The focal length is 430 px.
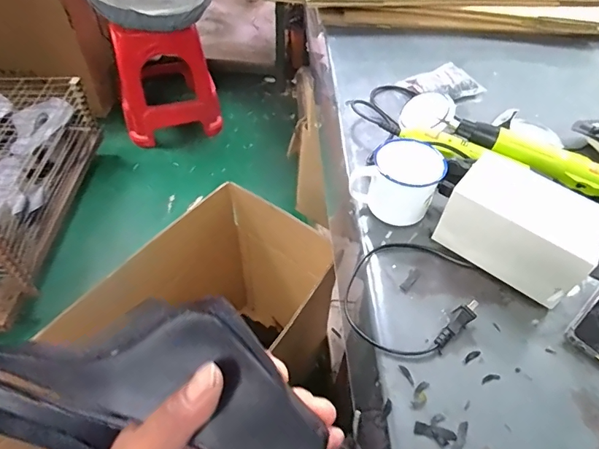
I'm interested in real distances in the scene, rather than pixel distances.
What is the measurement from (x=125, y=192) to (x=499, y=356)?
155.8 cm

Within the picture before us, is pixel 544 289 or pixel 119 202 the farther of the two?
pixel 119 202

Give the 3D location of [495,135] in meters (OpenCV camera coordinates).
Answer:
(0.278, -0.127, 0.596)

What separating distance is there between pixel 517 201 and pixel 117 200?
5.027 ft

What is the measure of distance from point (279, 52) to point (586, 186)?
169.2 cm

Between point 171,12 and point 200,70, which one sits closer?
point 171,12

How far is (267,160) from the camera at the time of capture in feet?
6.18

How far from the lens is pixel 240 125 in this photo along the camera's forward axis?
2.01 metres

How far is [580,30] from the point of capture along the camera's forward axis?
0.90 m

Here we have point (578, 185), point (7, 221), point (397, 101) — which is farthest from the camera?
point (7, 221)

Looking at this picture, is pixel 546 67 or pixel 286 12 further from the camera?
pixel 286 12

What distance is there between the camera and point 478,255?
0.49m

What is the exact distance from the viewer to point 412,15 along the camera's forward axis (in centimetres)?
88.2

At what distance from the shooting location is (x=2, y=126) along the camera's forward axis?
1.44 metres

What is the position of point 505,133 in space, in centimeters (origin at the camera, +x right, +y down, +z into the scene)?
(29.1, -12.8, 59.2)

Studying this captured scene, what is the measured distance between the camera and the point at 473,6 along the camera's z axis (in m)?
0.91

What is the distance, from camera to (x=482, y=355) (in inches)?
17.47

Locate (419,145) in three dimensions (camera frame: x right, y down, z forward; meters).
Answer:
(0.150, -0.099, 0.529)

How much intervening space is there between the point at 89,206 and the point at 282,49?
110.4 cm

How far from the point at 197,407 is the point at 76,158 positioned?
1.58m

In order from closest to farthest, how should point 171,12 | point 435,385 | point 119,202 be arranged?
1. point 435,385
2. point 171,12
3. point 119,202

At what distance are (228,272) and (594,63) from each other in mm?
933

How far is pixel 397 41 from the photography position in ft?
3.02
